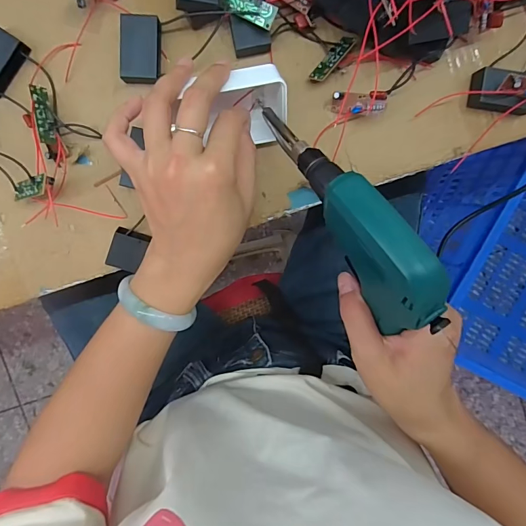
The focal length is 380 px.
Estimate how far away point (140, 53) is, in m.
0.293
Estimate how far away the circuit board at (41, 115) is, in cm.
29.4
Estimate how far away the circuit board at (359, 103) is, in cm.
30.1
